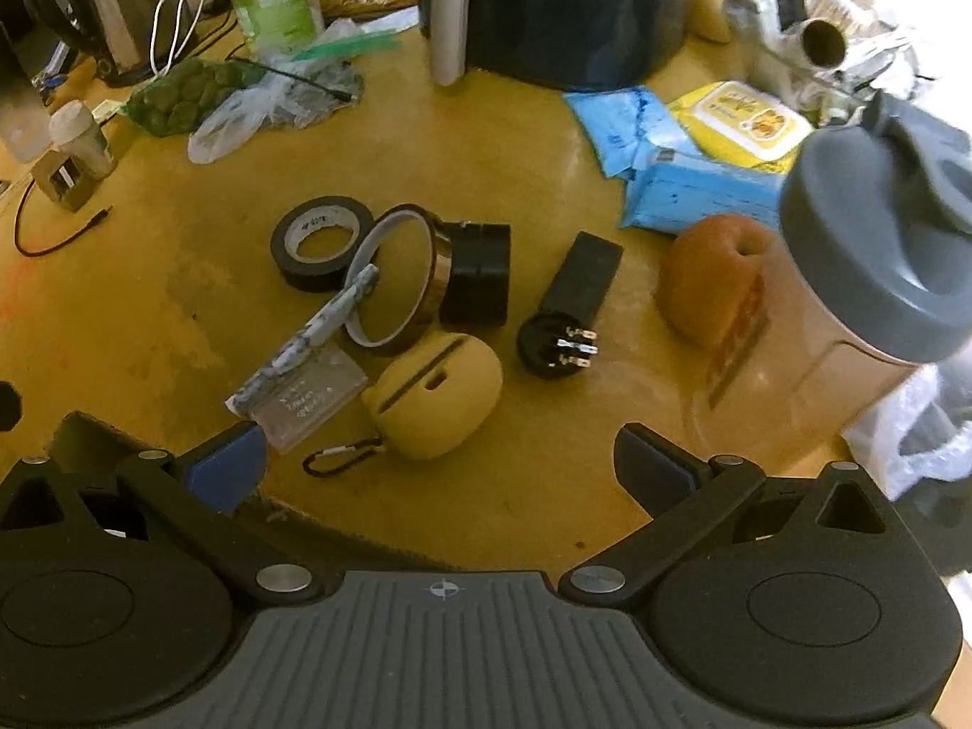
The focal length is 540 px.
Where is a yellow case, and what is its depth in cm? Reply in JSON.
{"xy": [432, 395], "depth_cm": 24.7}
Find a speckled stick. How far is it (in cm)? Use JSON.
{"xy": [308, 341], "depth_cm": 29.7}
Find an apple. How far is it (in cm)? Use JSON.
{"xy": [709, 277], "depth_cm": 25.9}
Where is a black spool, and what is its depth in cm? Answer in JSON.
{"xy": [474, 273], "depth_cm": 27.3}
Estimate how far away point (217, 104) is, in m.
0.461
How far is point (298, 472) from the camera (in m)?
0.271
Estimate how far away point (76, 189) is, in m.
0.423
